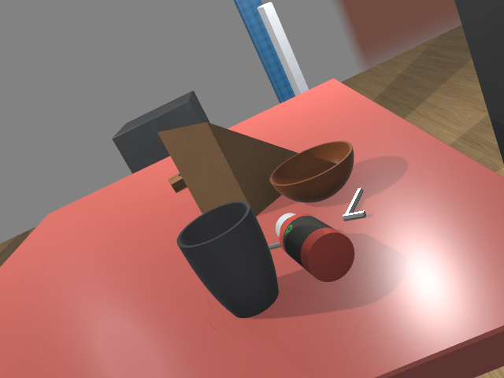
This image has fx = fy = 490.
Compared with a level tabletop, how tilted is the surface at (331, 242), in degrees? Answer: 90°
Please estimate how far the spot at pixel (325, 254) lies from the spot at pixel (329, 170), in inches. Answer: 5.8 in
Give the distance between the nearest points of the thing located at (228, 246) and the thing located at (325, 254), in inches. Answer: 0.7 in
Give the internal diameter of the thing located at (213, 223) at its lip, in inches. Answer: 2.5 in
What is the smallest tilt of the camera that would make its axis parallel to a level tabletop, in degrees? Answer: 19°
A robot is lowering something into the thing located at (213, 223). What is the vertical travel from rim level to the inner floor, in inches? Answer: 3.3 in
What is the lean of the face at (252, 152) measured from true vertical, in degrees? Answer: 0°
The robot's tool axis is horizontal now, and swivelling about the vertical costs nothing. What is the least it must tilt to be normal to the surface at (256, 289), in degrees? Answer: 11°
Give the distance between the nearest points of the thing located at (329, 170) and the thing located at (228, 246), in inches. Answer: 4.3 in
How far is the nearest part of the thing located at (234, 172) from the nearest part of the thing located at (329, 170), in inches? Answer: 0.7 in
